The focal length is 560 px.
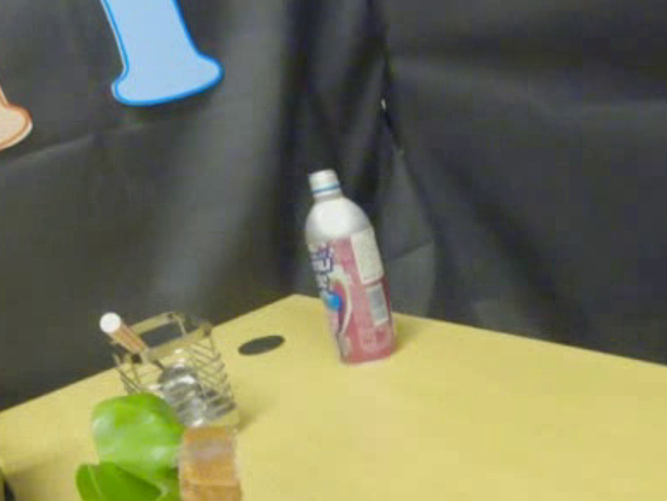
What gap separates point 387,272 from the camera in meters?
0.991

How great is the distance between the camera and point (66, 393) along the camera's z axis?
643mm

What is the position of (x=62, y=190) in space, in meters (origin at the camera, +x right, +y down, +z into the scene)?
(-0.347, -0.102, 0.678)

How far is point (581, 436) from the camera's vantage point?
0.321 m

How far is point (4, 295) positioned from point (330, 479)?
53.1 cm

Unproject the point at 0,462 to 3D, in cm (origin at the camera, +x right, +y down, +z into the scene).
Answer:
(-33.1, 24.1, 45.7)

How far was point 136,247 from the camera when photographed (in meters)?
0.735

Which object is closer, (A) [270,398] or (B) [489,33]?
(A) [270,398]

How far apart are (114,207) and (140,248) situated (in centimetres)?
7.5

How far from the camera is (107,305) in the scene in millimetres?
712

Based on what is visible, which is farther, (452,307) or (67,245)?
(452,307)

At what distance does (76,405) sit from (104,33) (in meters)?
0.585

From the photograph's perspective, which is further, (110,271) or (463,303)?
(463,303)

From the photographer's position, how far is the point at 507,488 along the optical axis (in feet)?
0.937

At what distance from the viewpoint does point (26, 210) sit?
2.137 feet

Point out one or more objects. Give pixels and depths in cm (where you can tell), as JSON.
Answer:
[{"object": "small wire holder", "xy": [184, 372]}, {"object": "wooden table", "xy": [549, 482], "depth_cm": 28.2}, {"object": "pink bottle", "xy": [353, 269], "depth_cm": 51.9}]

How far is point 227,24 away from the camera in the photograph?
31.57 inches

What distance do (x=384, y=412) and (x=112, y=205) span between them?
1.636 ft
